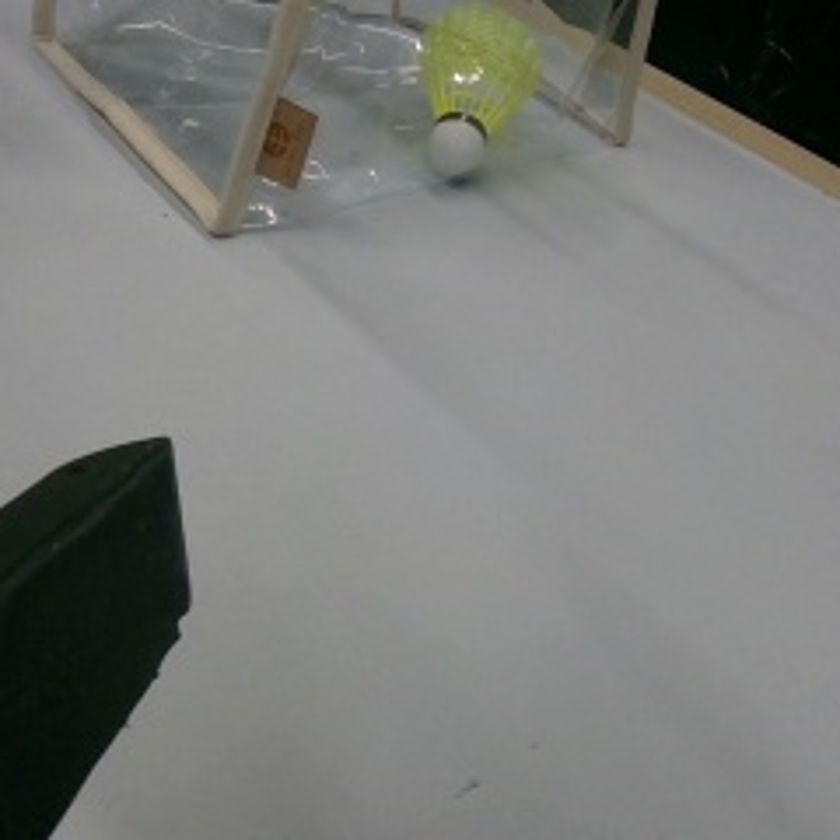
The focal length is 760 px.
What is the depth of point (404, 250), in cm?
32.7
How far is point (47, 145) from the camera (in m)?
0.339
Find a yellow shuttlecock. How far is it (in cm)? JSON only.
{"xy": [477, 43], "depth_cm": 38.3}
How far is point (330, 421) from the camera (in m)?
0.250
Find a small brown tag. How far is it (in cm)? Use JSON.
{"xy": [292, 120], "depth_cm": 29.7}
